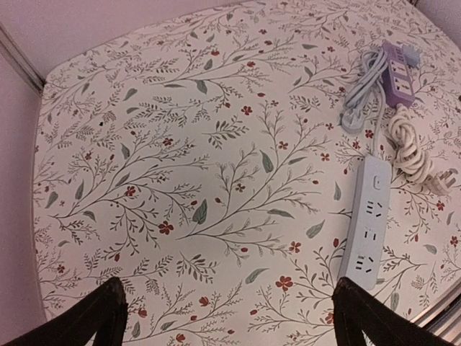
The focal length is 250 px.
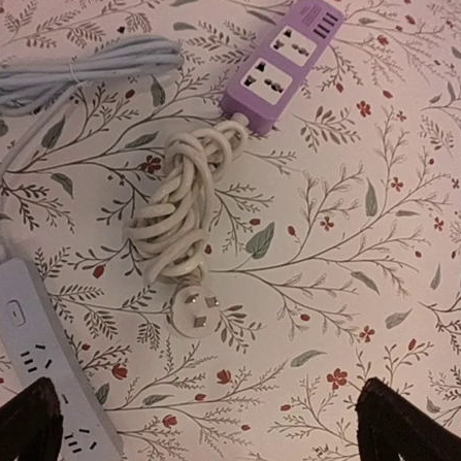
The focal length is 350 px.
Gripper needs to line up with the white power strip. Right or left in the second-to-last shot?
right
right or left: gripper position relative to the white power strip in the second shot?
right
